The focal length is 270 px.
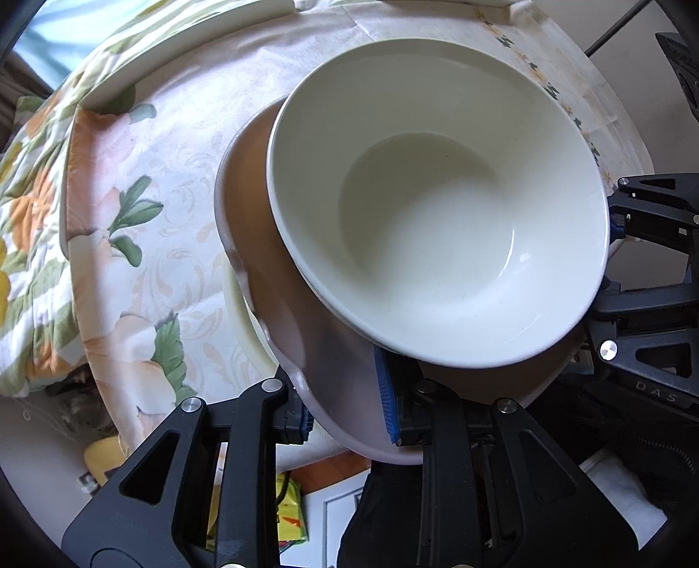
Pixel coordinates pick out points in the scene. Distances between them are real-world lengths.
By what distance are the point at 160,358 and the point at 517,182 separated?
22.8cm

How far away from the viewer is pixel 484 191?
0.357 feet

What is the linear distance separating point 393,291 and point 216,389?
0.416 ft

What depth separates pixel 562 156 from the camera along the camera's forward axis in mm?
75

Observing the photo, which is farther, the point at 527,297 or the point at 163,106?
the point at 163,106

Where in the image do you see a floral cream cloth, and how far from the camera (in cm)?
[166,184], 15.7 cm

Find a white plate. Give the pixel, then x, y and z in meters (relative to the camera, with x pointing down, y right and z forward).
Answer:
(245, 323), at (0.028, -0.053, 0.127)

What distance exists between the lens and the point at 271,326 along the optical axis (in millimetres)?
79

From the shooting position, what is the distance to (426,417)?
0.224 ft

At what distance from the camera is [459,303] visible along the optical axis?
10.0 cm

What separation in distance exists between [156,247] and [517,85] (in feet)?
0.727

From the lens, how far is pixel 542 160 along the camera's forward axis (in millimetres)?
85

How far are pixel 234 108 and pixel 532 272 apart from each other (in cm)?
22.0

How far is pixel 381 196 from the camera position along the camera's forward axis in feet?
0.360

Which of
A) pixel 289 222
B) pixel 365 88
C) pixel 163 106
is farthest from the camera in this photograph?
pixel 163 106

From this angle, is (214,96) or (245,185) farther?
(214,96)

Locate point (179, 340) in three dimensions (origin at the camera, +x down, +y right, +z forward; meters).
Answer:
(0.046, -0.110, 0.144)

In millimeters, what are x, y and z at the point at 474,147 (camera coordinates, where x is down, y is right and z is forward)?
(-57, 59, 109)

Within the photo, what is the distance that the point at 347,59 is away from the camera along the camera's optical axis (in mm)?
74
